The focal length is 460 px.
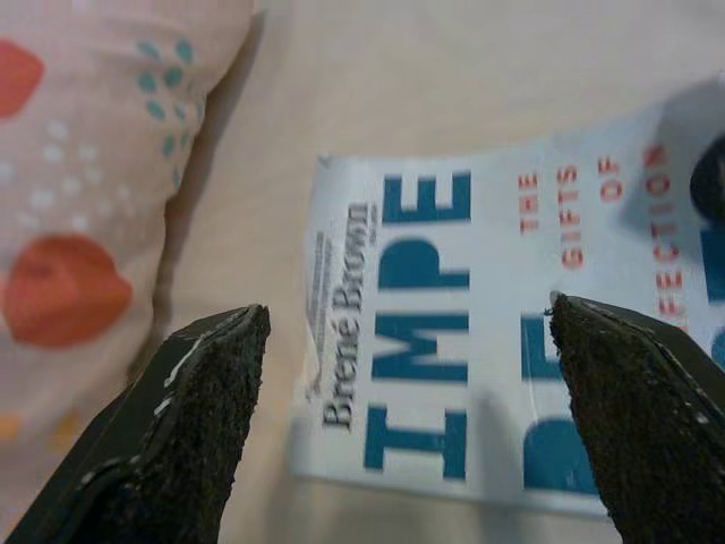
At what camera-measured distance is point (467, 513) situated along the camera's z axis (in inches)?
6.26

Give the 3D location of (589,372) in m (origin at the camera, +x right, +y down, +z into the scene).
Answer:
(0.042, 0.019, 0.087)

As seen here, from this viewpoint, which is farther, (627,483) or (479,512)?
(479,512)

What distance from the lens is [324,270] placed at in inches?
8.21

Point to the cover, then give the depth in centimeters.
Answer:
(453, 329), 18.2 centimeters

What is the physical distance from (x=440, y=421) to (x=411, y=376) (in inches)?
0.77

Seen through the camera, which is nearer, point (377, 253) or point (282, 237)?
point (377, 253)

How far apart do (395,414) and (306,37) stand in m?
0.32

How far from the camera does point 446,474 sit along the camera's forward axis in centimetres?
16.4

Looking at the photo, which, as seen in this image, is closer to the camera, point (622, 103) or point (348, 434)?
point (348, 434)

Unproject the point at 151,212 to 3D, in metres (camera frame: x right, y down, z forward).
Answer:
(-0.118, -0.033, 0.253)

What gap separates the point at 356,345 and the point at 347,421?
30mm

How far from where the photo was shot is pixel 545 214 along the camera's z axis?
7.25 inches

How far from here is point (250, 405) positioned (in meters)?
0.10

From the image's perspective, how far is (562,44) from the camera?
0.27 m

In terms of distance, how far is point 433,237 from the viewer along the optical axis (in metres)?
0.20

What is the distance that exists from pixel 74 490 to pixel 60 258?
0.17 metres

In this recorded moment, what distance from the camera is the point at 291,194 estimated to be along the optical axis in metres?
0.28
